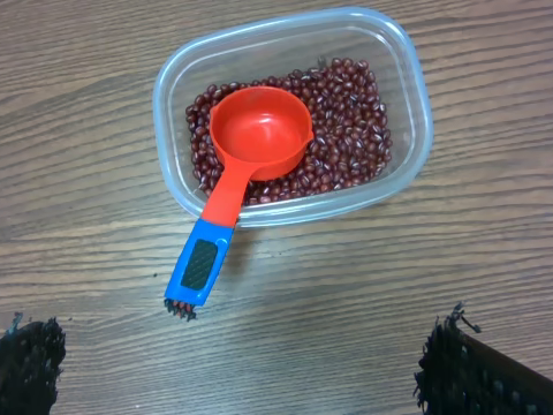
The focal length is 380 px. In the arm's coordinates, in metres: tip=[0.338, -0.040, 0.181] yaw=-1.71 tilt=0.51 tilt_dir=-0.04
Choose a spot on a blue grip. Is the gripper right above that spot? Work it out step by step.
Blue grip: at (207, 243)
Going straight down, the gripper lands at: (262, 271)
Gap right in the image ≈ -0.026 m
Gap up in the image ≈ 0.023 m
Image right, in the arm's axes = (cos(yaw), sin(yaw)) = (cos(-1.71), sin(-1.71)) = (-0.139, -0.990)
Image up, in the arm's axes = (-sin(yaw), cos(yaw)) = (0.990, -0.139)
Move = gap right * image right + gap up * image up = -0.026 * (-0.139, -0.990) + 0.023 * (0.990, -0.139) = (0.026, 0.023) m
Target = tip + move = (0.338, -0.040) + (0.026, 0.023) = (0.364, -0.017) m
Length of the move = sqrt(0.026^2 + 0.023^2) = 0.035 m
Lined up (within 0.02 m)? 0.035 >= 0.02, so no
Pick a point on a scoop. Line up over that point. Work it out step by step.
Scoop: at (262, 133)
Going straight down, the gripper lands at: (262, 271)
Gap right in the image ≈ 0.000 m
Gap up in the image ≈ 0.098 m
Image right, in the arm's axes = (cos(yaw), sin(yaw)) = (cos(-1.71), sin(-1.71)) = (-0.139, -0.990)
Image up, in the arm's axes = (-sin(yaw), cos(yaw)) = (0.990, -0.139)
Move = gap right * image right + gap up * image up = 0.000 * (-0.139, -0.990) + 0.098 * (0.990, -0.139) = (0.097, -0.014) m
Target = tip + move = (0.338, -0.040) + (0.097, -0.014) = (0.435, -0.054) m
Length of the move = sqrt(0.097^2 + (-0.014)^2) = 0.098 m
Lined up already (within 0.02 m)? 0.098 >= 0.02, so no
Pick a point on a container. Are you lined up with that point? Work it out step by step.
Container: at (266, 47)
Going straight down, the gripper lands at: (262, 271)
Gap right in the image ≈ 0.004 m
Gap up in the image ≈ 0.144 m
Image right, in the arm's axes = (cos(yaw), sin(yaw)) = (cos(-1.71), sin(-1.71)) = (-0.139, -0.990)
Image up, in the arm's axes = (-sin(yaw), cos(yaw)) = (0.990, -0.139)
Move = gap right * image right + gap up * image up = 0.004 * (-0.139, -0.990) + 0.144 * (0.990, -0.139) = (0.142, -0.024) m
Target = tip + move = (0.338, -0.040) + (0.142, -0.024) = (0.480, -0.064) m
Length of the move = sqrt(0.142^2 + (-0.024)^2) = 0.144 m
Lined up (within 0.02 m)? 0.144 >= 0.02, so no
